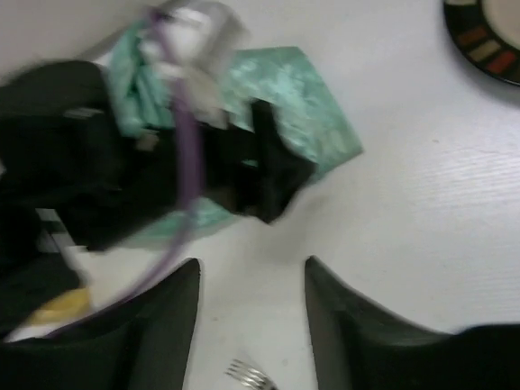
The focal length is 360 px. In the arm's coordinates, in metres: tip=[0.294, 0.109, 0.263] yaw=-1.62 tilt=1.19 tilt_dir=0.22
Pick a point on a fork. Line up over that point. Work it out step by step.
Fork: pixel (262, 379)
Where the gripper would land: (392, 285)
Error right in the image ≈ -0.152 m
Error up in the image ≈ -0.101 m
Image right, in the arm's axes = (cos(yaw), sin(yaw)) = (cos(-1.62), sin(-1.62)) = (-0.049, -0.999)
Image up, in the arm's axes = (-sin(yaw), cos(yaw)) = (0.999, -0.049)
Move = error right × image right + error up × image up = -0.152 × (-0.049, -0.999) + (-0.101) × (0.999, -0.049) = (-0.093, 0.157) m
Target = tip + move = (0.294, 0.109) + (-0.093, 0.157) = (0.201, 0.266) m
Distance to move = √((-0.093)² + 0.157²) = 0.182 m
Lined up before the move (within 0.02 m)? 0.182 ≥ 0.02, so no
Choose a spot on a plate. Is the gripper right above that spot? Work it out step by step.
Plate: pixel (506, 40)
Where the gripper would land: (392, 285)
Error right in the image ≈ 0.121 m
Error up in the image ≈ 0.205 m
Image right, in the arm's axes = (cos(yaw), sin(yaw)) = (cos(-1.62), sin(-1.62)) = (-0.049, -0.999)
Image up, in the arm's axes = (-sin(yaw), cos(yaw)) = (0.999, -0.049)
Move = error right × image right + error up × image up = 0.121 × (-0.049, -0.999) + 0.205 × (0.999, -0.049) = (0.199, -0.131) m
Target = tip + move = (0.294, 0.109) + (0.199, -0.131) = (0.493, -0.022) m
Distance to move = √(0.199² + (-0.131)²) = 0.238 m
Lined up (within 0.02 m)? 0.238 ≥ 0.02, so no
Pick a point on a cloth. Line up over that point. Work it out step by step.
Cloth: pixel (307, 100)
Where the gripper would land: (392, 285)
Error right in the image ≈ -0.069 m
Error up in the image ≈ 0.210 m
Image right, in the arm's axes = (cos(yaw), sin(yaw)) = (cos(-1.62), sin(-1.62)) = (-0.049, -0.999)
Image up, in the arm's axes = (-sin(yaw), cos(yaw)) = (0.999, -0.049)
Move = error right × image right + error up × image up = -0.069 × (-0.049, -0.999) + 0.210 × (0.999, -0.049) = (0.213, 0.059) m
Target = tip + move = (0.294, 0.109) + (0.213, 0.059) = (0.507, 0.168) m
Distance to move = √(0.213² + 0.059²) = 0.221 m
Lined up before the move (within 0.02 m)? 0.221 ≥ 0.02, so no
